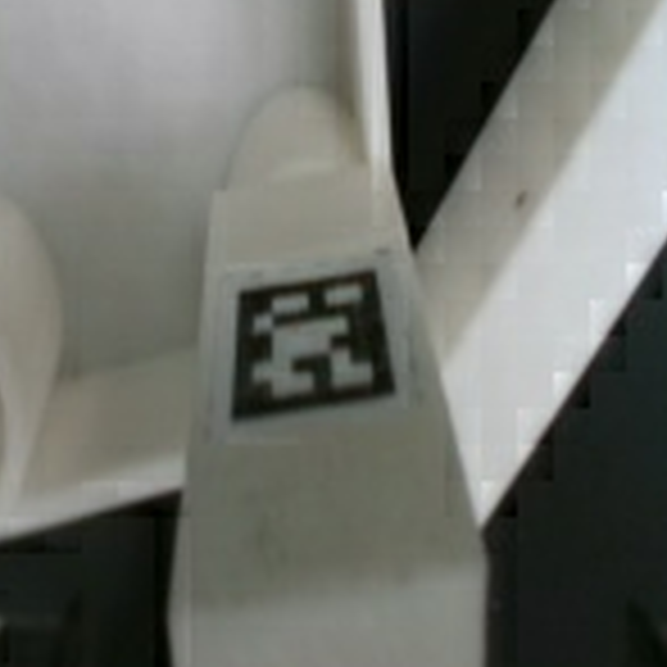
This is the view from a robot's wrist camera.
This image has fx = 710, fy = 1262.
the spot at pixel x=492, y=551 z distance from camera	18.4 centimetres
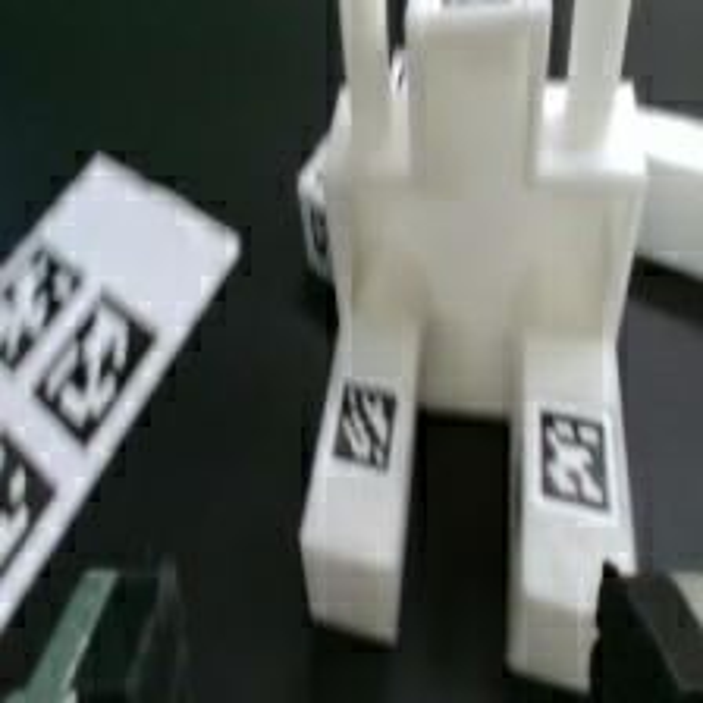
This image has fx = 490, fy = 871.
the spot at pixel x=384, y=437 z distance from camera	16.9 centimetres
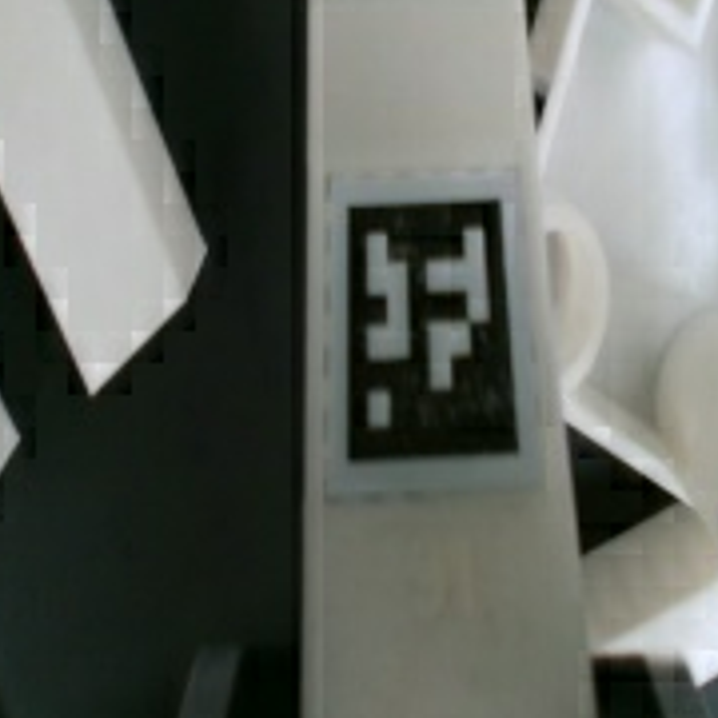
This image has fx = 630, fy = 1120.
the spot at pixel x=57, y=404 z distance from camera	20.7 centimetres
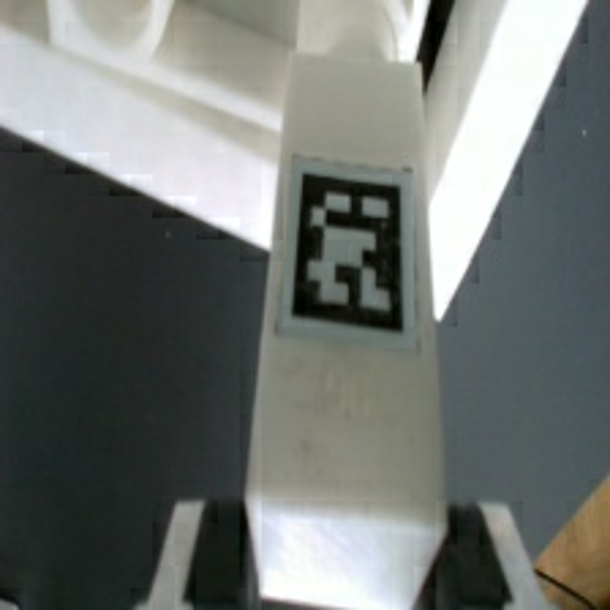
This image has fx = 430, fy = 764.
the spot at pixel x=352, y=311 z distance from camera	7.6 centimetres
